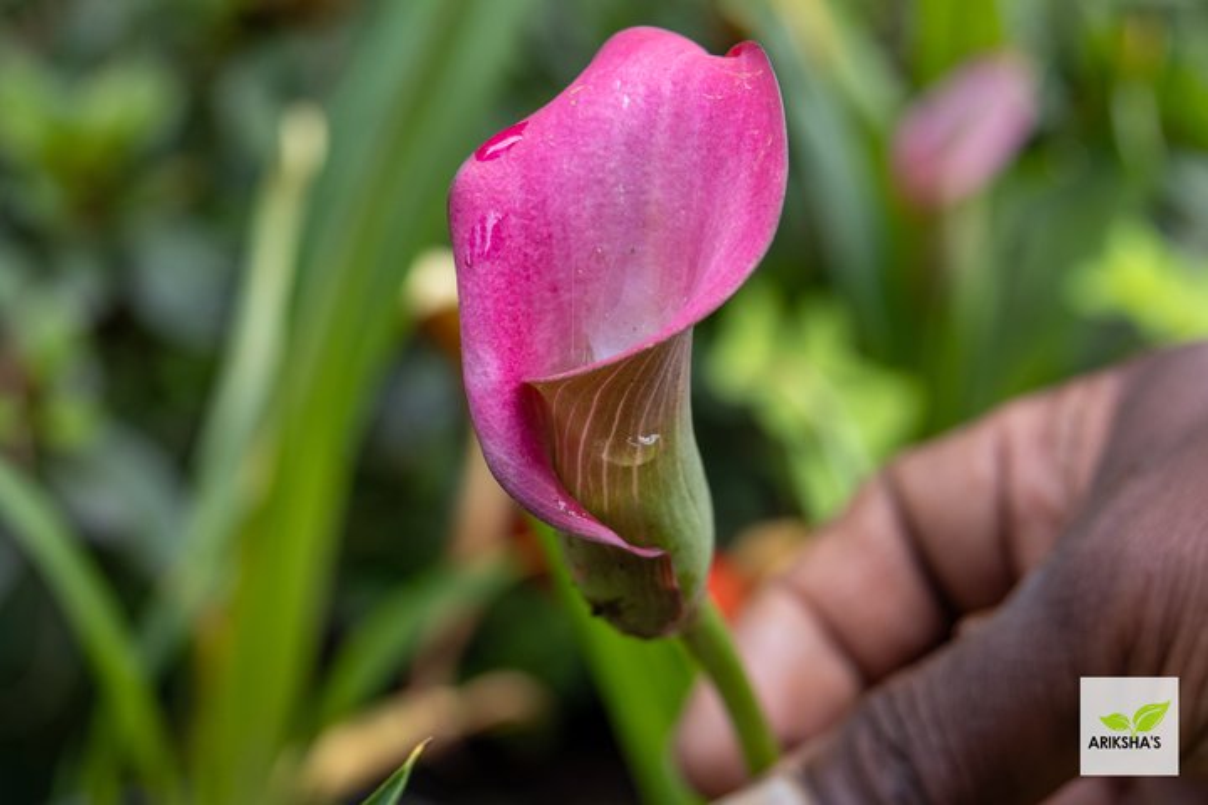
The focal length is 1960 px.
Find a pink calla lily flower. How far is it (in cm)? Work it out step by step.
Position in the image: (616, 301)
Opposite edges: (596, 607), (646, 29)
Apparent size = sqrt((646 - 596)^2 + (607 - 29)^2) = 580 px
True size: about 8.2 cm
Depth = focal length * true size / apparent size = 1960 * 8.2 / 580 = 27.7 cm
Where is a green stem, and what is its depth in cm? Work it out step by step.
Position in the image: (732, 685)
Opposite edges: (698, 609), (767, 767)
Apparent size = sqrt((767 - 698)^2 + (767 - 609)^2) = 172 px
True size: about 2.8 cm
Depth = focal length * true size / apparent size = 1960 * 2.8 / 172 = 31.9 cm
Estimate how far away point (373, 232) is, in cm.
45.9
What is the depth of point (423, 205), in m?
0.461
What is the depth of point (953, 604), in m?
0.450
